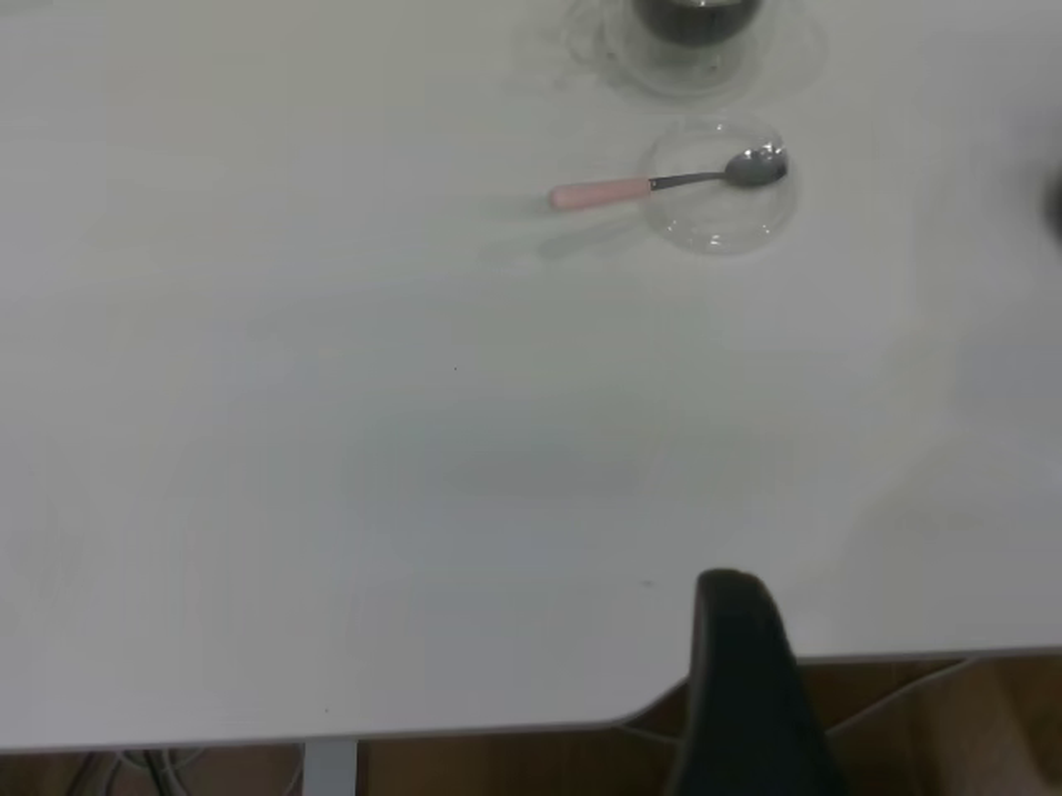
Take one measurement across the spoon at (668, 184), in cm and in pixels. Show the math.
True span ≈ 13.2 cm
Endpoints: (554, 207), (787, 162)
Span in pixels = √((787 - 554)² + (207 - 162)²) = 237 px
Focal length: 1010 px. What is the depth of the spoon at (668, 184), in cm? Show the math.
Distance = focal length × true span / span in pixels = 1010 × 13.2 / 237 = 56.3 cm
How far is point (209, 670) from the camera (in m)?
0.459
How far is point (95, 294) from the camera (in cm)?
54.3
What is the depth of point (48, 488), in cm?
49.6
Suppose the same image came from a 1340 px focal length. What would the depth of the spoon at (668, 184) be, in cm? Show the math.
Distance = focal length × true span / span in pixels = 1340 × 13.2 / 237 = 74.6 cm
